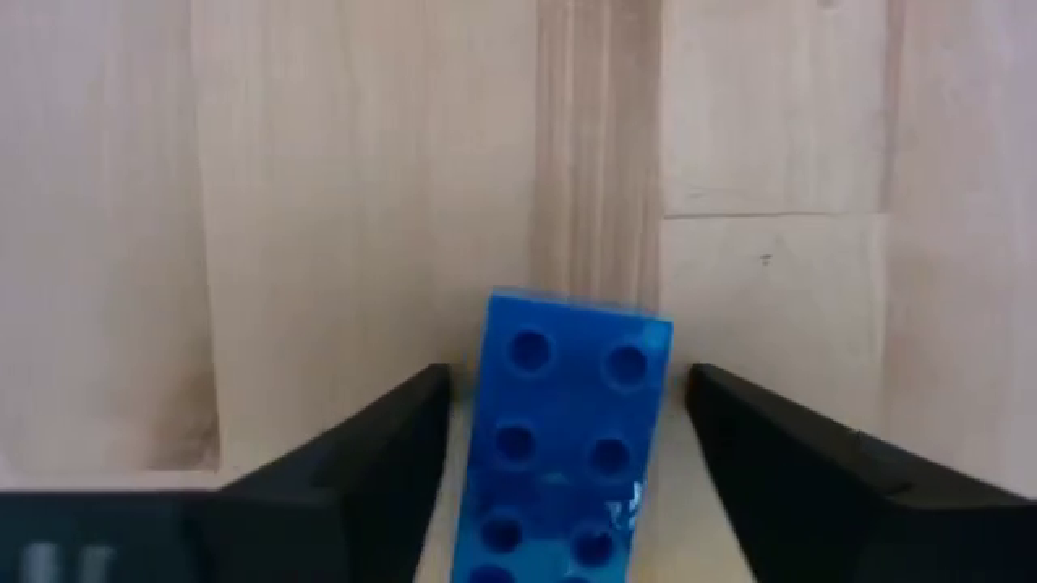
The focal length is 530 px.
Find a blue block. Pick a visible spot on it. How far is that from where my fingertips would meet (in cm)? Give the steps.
Where the fingertips would meet: at (572, 382), depth ≈ 10.9 cm
Blue block: at (574, 357), depth ≈ 8.4 cm
Ahead = object depth - fingertip depth = 8.4 - 10.9 = -2.5 cm
Right of the fingertips ≈ -0.2 cm
Down from the fingertips ≈ -0.8 cm
Total distance = sqrt(ahead^2 + right^2 + down^2) = sqrt((-2.5)^2 + (-0.2)^2 + (-0.8)^2) = 2.6 cm
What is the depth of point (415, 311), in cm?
10.4
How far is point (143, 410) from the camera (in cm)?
10.5
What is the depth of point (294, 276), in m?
0.103
